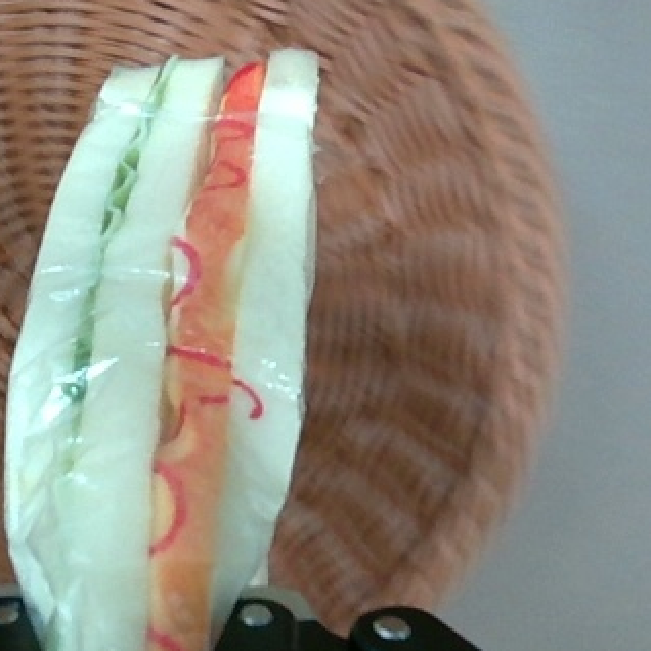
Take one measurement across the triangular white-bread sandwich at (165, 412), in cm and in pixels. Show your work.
Actual size ≈ 4.7 cm
Opposite edges: (10, 402), (300, 421)
Size in the image = √((300 − 10)² + (421 − 402)²) = 291 px
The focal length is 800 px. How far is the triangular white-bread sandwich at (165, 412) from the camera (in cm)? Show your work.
Depth = focal length × actual size ÷ size in the image = 800 × 4.7 ÷ 291 = 12.9 cm
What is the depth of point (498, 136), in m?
0.21
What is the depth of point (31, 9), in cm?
24.3
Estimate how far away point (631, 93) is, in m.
0.25
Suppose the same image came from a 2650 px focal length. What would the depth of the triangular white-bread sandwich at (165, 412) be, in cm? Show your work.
Depth = focal length × actual size ÷ size in the image = 2650 × 4.7 ÷ 291 = 42.8 cm
